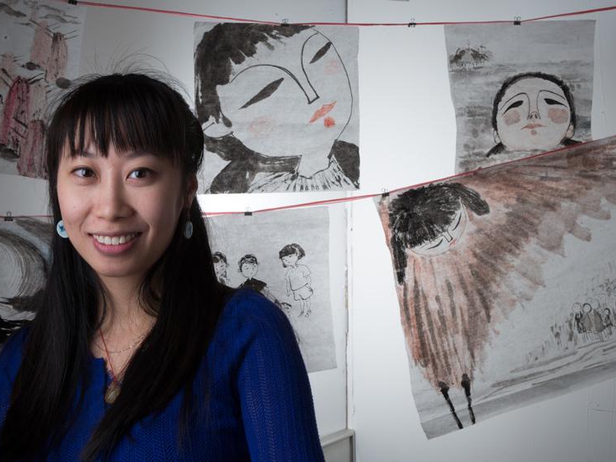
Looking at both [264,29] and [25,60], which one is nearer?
[25,60]

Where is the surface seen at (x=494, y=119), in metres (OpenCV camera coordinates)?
(0.56, -0.33, 1.92)

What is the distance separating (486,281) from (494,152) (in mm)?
388

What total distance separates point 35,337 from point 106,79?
1.44ft

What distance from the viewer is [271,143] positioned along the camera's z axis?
76.2 inches

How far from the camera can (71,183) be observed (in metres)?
0.89

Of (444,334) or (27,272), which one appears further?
(444,334)

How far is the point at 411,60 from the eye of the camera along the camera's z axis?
204cm

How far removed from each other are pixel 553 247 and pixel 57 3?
147 cm

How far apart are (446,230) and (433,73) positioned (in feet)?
1.63

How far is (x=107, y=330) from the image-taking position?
1008 millimetres

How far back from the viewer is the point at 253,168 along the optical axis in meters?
1.92

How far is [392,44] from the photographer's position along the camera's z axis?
206 centimetres

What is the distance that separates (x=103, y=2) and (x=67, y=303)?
0.89m

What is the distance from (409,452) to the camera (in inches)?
82.6

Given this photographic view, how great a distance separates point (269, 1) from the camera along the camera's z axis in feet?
6.53

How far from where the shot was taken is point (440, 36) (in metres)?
1.99

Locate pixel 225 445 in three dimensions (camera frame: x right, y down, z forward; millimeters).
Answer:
(-115, 301, 880)

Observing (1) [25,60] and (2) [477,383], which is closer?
(1) [25,60]

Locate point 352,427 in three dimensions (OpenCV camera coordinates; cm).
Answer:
(15, 69, 222)

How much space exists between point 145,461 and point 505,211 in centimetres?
138
